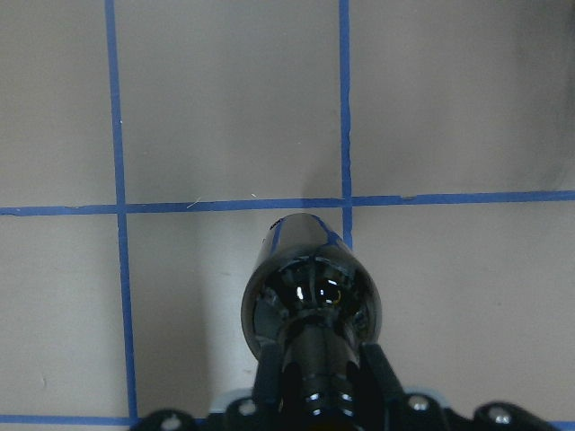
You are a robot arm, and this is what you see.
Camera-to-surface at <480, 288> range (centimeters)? 42.7
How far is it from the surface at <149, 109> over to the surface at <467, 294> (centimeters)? 38.3
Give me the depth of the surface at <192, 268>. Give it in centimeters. 44.7
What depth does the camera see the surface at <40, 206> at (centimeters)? 45.5
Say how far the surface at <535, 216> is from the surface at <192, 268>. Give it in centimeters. 35.8
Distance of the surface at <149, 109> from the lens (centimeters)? 43.8
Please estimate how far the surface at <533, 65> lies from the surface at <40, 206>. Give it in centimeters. 53.3
